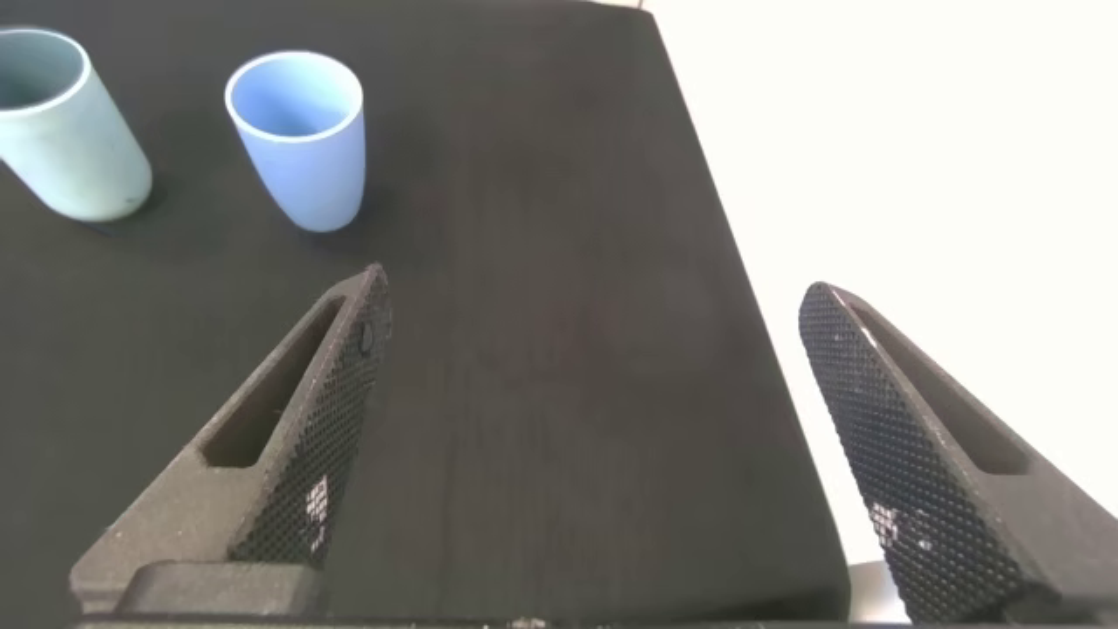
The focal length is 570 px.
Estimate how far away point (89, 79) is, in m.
0.32
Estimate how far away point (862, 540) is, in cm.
37.1
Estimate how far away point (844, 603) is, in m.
0.36
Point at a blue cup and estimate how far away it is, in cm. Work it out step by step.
Pixel: (292, 89)
Edge pixels: (254, 163), (362, 113)
Span in the image = sqrt((362 - 254)^2 + (163 - 113)^2) = 119 px
Actual span: about 7.3 cm
Distance = focal length * actual span / span in the image = 570 * 7.3 / 119 = 35.0 cm
